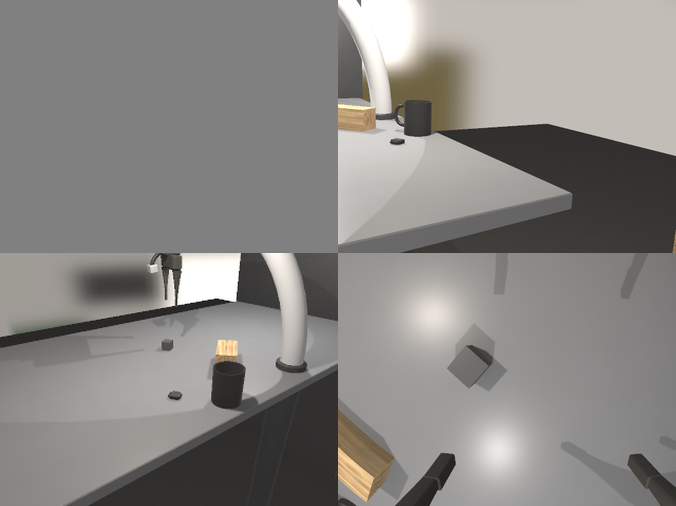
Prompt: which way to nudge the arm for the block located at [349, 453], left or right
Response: left

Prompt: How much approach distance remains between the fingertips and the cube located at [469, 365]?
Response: around 12.1 cm

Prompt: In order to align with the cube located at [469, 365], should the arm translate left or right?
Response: left

